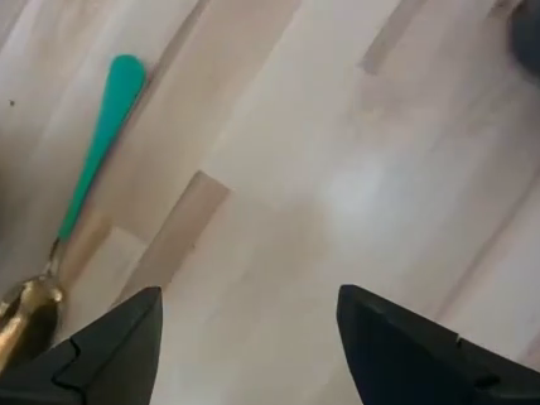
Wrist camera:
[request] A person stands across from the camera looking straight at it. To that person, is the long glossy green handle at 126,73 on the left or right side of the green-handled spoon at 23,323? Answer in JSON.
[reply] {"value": "left"}
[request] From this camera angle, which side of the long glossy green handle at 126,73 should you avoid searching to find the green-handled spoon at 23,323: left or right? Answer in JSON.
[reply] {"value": "right"}
